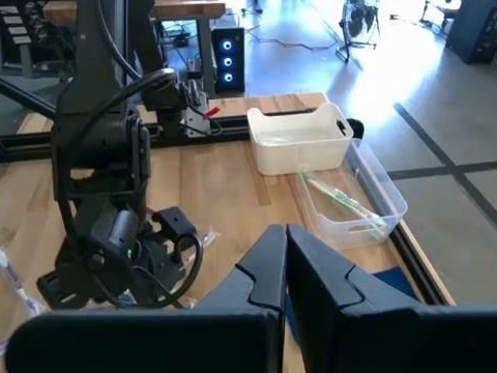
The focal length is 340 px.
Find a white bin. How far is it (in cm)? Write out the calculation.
Location: (317, 131)
Opposite edges: (252, 143), (352, 131)
Span in pixels = √((352 - 252)² + (143 - 131)²) = 101 px
Actual span ≈ 20.3 cm
Distance = focal length · actual span / span in pixels = 340 · 20.3 / 101 = 68.3 cm
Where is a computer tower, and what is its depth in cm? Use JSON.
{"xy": [485, 17], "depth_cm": 277.0}
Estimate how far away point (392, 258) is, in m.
0.540
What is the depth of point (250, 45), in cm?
335.5
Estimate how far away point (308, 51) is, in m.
3.255
